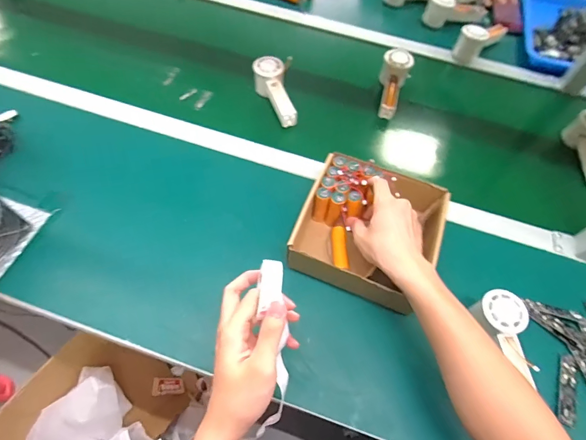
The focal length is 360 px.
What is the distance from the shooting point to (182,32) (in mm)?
948

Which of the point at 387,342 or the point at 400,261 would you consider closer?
the point at 400,261

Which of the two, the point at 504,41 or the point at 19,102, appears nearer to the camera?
the point at 19,102

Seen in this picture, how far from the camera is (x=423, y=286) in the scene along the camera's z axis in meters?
0.406

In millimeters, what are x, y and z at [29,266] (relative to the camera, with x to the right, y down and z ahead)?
(-402, 72, 548)

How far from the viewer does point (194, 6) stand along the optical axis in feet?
3.007

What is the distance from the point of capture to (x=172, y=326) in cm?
65.2

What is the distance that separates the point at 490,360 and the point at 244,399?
0.254 meters

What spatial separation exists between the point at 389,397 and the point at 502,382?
0.163m

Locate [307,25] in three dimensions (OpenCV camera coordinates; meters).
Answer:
(0.034, -0.473, 0.877)

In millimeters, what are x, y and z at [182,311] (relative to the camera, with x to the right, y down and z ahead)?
(-202, 168, 656)

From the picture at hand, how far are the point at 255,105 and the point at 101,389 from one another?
2.313 feet

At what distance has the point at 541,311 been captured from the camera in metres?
0.542

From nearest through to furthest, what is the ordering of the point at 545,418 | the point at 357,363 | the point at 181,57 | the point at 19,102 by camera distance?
the point at 545,418
the point at 357,363
the point at 19,102
the point at 181,57

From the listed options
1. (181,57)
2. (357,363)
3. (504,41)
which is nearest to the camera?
(357,363)

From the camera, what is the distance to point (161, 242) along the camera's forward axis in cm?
65.4

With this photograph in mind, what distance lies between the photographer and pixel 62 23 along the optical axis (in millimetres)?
840

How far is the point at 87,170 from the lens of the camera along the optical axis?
2.048 feet

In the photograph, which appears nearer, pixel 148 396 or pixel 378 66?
pixel 378 66

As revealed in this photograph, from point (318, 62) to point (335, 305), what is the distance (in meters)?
0.650

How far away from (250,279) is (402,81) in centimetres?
55.9

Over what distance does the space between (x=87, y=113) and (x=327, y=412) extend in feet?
2.120

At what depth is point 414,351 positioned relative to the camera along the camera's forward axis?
49.7 cm
